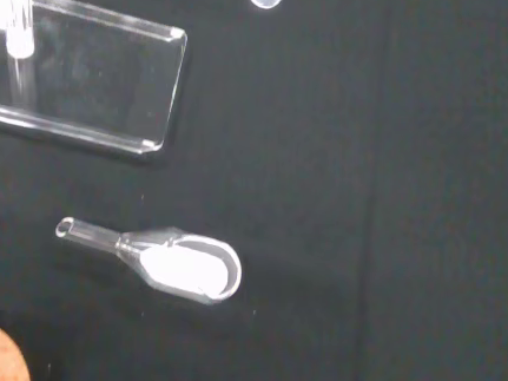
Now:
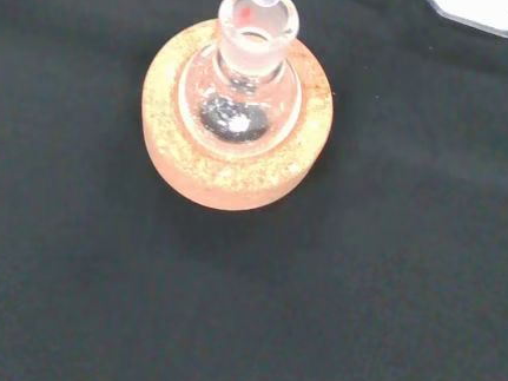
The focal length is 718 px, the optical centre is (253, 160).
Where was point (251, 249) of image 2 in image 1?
out of view
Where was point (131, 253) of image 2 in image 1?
out of view
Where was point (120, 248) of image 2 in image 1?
out of view
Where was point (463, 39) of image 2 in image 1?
[172, 302]
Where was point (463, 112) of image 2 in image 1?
[167, 373]
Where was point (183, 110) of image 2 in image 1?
out of view
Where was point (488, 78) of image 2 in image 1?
[192, 338]
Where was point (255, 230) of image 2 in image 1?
out of view
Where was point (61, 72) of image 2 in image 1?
out of view
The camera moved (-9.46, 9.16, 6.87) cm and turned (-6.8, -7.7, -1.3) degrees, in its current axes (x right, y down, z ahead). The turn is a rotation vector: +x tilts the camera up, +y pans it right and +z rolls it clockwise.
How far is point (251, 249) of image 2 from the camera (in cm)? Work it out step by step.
In image 1: out of view, so can't triangulate
Estimated depth ≈ 30.7 cm
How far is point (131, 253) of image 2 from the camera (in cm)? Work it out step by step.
In image 1: out of view, so can't triangulate
Estimated depth ≈ 30.0 cm
